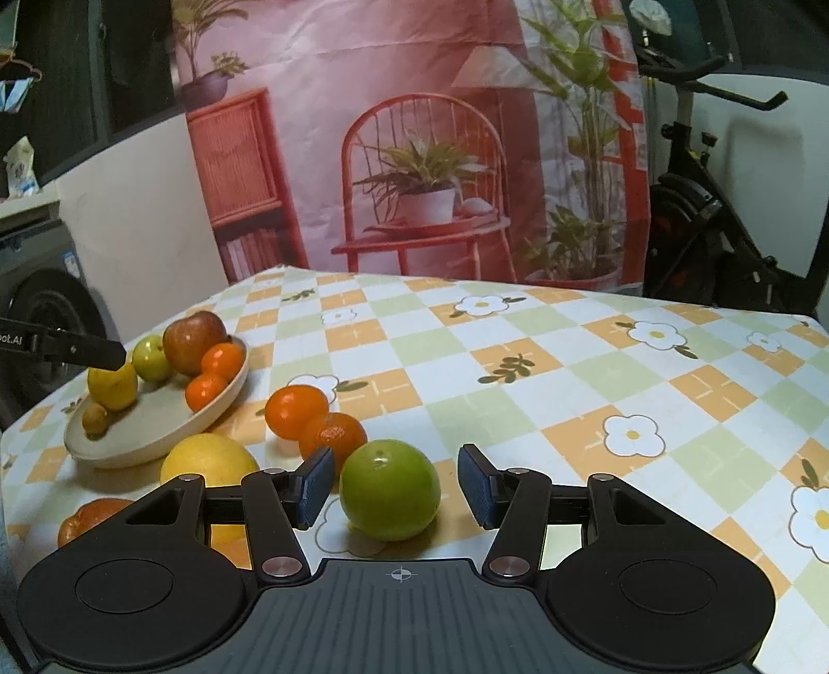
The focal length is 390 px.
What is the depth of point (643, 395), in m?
0.220
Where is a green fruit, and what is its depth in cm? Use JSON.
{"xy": [389, 485], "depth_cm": 14.7}
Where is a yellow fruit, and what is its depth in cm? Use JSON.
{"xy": [110, 389], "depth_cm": 28.1}
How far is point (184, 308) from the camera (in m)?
1.184
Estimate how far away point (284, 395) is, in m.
0.237
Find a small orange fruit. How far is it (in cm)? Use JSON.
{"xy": [291, 406], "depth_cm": 23.2}
